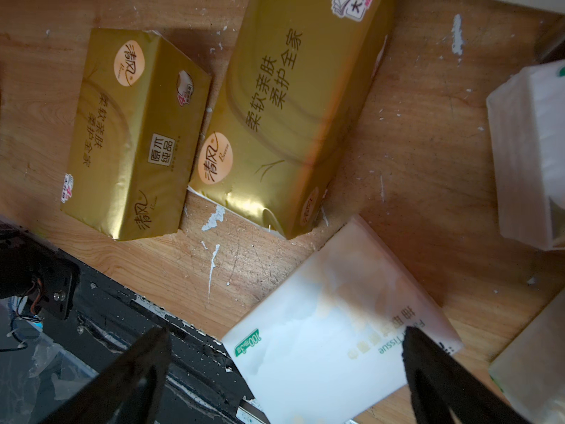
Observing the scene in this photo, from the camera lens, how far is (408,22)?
0.18 m

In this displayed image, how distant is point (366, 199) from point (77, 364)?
0.42 m

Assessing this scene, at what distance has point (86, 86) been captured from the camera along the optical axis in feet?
0.69

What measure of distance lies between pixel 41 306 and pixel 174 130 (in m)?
0.34

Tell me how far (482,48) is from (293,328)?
22.7 cm

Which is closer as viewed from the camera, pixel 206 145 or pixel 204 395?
pixel 206 145

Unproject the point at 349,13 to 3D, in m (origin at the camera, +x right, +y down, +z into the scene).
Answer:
(0.037, -0.103, 0.128)

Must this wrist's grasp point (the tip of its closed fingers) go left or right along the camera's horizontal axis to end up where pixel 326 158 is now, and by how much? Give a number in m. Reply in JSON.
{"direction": "right", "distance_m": 0.026}

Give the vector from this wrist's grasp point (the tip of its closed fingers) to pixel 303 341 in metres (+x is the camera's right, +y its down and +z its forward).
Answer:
(0.011, 0.030, 0.059)

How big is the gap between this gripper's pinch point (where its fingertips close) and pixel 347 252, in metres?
0.07

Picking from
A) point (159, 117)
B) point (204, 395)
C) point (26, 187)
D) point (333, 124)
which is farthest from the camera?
point (26, 187)

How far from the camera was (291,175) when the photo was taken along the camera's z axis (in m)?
0.14

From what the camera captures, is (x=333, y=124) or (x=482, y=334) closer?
(x=333, y=124)

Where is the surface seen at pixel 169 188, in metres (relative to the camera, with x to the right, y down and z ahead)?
(-0.109, -0.022, 0.232)

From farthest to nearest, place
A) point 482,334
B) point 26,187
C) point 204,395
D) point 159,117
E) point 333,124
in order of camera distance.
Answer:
point 26,187
point 204,395
point 159,117
point 482,334
point 333,124

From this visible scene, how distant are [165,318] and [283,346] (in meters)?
0.18

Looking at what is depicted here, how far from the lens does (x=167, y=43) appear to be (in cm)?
19.1

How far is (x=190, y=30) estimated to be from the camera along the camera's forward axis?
0.848ft

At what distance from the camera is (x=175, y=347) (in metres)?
0.27

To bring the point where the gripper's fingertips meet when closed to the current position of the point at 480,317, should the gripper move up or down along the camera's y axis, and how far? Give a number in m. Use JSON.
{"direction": "down", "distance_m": 0.022}

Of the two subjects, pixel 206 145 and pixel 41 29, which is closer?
pixel 206 145

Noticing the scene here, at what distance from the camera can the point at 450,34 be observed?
17.0 cm

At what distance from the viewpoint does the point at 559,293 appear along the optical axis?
149 mm

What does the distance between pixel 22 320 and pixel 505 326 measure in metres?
0.60

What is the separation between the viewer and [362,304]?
0.466ft

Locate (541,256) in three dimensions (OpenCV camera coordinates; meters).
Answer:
(0.174, 0.028, 0.154)

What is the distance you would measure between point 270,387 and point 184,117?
22.0cm
